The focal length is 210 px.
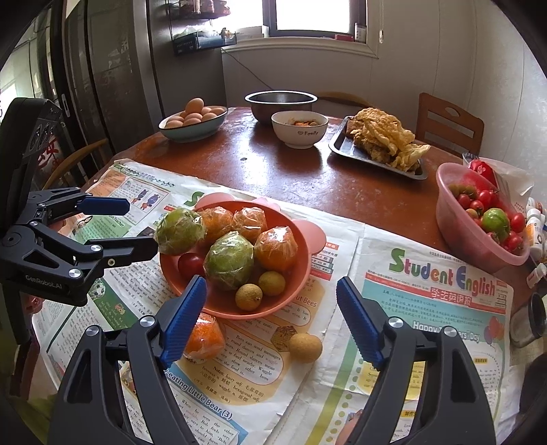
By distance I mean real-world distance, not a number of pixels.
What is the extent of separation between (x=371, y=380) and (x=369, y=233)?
0.550ft

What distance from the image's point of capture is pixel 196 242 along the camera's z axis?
19.6 cm

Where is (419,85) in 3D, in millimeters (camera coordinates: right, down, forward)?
(822, -778, 739)

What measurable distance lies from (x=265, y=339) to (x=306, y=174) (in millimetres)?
258

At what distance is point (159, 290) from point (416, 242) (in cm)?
30.5

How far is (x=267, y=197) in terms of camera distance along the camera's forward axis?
0.294 metres

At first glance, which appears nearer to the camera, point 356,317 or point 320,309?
point 356,317

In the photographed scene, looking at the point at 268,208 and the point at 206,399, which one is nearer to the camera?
the point at 206,399

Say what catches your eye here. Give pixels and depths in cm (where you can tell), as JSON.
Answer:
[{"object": "orange-pink bowl", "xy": [222, 298], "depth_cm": 18.7}, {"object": "steel bowl", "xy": [280, 102]}, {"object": "white bowl", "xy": [299, 131], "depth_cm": 35.1}, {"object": "green fruit", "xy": [179, 230], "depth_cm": 17.9}]

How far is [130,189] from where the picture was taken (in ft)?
1.072

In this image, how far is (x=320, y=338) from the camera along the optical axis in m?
0.162

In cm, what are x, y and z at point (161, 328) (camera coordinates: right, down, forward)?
(-4.4, 4.1, 6.9)

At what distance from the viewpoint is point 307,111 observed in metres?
0.453

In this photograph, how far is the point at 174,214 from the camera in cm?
18.4

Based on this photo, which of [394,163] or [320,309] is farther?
[394,163]

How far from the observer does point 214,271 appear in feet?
0.564

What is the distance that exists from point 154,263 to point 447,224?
0.382m

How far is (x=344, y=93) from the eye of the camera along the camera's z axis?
95.4cm
